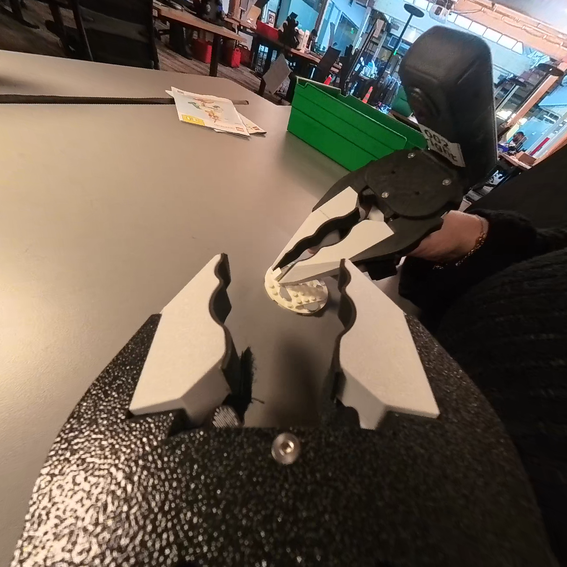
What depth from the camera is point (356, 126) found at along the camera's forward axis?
1.575 feet

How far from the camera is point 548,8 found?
3.662m

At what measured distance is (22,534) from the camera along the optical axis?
8.7 cm

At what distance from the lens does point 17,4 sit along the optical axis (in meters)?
2.609

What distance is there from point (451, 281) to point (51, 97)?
0.541 metres

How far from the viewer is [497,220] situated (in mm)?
221

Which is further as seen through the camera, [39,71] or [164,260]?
[39,71]

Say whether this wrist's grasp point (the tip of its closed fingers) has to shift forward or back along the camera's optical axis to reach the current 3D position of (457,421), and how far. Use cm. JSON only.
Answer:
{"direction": "back", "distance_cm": 9.4}

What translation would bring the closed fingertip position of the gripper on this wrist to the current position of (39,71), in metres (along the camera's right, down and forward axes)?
(-0.362, -0.299, 0.200)

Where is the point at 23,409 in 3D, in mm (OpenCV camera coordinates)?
(-125, 60, 114)

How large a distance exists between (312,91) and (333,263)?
49.3 cm

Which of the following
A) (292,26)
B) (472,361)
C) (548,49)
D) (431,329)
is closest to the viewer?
(472,361)

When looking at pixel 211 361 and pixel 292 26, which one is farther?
pixel 292 26

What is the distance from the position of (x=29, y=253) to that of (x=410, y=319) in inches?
9.45

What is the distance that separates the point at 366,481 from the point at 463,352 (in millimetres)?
188

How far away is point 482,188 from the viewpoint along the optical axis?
3892mm

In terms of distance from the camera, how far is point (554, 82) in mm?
4428

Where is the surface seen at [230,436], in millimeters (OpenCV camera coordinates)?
(-12, 33, 51)

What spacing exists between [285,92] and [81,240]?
5522mm

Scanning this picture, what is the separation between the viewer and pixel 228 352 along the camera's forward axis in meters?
0.075

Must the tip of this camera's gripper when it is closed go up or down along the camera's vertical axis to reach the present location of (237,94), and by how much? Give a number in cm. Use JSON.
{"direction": "up", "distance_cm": 51.5}

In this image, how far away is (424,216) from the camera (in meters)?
0.176

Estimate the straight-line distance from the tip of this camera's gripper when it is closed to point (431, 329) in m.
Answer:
0.212

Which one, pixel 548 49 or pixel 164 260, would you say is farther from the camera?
pixel 548 49

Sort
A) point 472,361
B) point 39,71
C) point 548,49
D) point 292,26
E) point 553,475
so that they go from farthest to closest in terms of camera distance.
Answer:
point 548,49
point 292,26
point 39,71
point 472,361
point 553,475

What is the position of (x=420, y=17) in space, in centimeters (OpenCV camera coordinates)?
(269.6, -521.0, 466.6)

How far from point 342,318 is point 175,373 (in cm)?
7.1
